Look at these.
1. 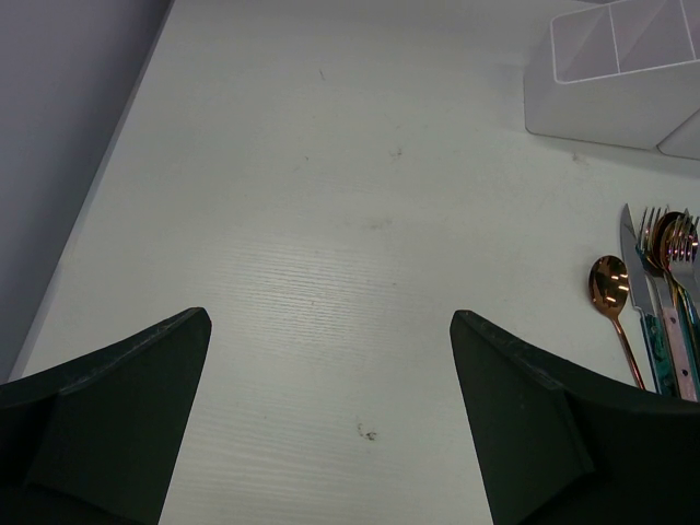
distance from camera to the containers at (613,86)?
38.5 cm.
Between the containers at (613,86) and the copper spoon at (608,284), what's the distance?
18.1 cm.
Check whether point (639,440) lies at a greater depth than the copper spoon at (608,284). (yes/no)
No.
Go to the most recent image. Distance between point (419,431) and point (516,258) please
18.2 cm.
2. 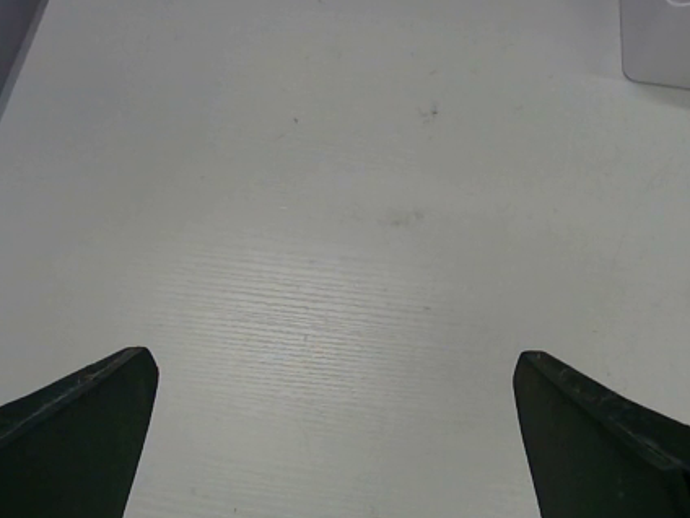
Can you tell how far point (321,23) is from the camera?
46.9 cm.
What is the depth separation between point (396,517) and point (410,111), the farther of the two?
11.0 cm.
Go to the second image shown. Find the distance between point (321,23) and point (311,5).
1.8 cm.
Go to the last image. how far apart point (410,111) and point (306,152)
7.8 cm.
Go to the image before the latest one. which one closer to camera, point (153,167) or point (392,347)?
Point (392,347).
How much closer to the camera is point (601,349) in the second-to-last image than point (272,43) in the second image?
9.2 cm.
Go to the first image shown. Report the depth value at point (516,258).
39.8 cm.
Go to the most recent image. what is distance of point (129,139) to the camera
42.3 cm.
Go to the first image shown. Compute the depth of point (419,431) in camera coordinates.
33.6 cm.
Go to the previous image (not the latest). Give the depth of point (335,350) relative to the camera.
35.7 cm.
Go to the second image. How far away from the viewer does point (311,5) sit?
47.6 cm.
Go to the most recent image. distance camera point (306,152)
42.2 cm.
